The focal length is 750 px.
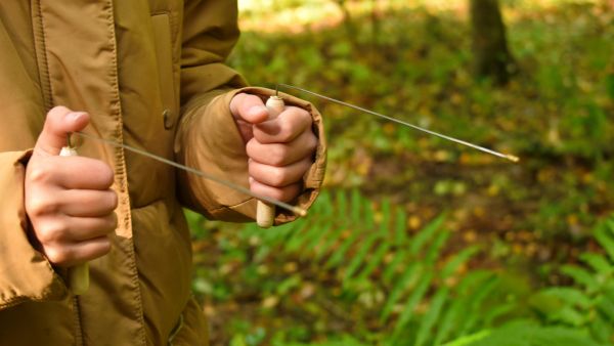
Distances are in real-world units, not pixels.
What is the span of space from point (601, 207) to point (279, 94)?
3.21 metres

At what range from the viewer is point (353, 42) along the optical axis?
7.07 m

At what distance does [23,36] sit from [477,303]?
172cm

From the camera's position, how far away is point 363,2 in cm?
880

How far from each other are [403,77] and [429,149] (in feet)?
5.10

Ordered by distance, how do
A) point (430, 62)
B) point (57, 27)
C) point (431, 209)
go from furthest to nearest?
point (430, 62)
point (431, 209)
point (57, 27)

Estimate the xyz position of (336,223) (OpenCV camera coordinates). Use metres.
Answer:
(0.11, 0.20, 2.88)

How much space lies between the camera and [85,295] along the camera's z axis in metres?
1.26

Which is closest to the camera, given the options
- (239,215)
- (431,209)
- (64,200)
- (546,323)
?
(64,200)

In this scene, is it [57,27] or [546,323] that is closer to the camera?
[57,27]

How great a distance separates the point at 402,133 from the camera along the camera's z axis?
5.16m

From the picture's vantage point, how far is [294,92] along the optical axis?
5.71 m

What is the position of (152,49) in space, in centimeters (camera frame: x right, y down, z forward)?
(-28, -23, 137)

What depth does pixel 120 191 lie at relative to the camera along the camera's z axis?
4.23 feet

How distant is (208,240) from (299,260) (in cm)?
62

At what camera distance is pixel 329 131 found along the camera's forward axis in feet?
17.9

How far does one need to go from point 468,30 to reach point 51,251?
7.02 meters

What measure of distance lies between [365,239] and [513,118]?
9.33ft

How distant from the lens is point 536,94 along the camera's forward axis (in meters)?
5.68

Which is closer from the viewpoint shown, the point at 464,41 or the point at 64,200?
the point at 64,200

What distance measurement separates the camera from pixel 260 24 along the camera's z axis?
8.55 metres

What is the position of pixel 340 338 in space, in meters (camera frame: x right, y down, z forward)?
(0.14, 0.69, 3.13)

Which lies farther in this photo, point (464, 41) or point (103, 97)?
point (464, 41)
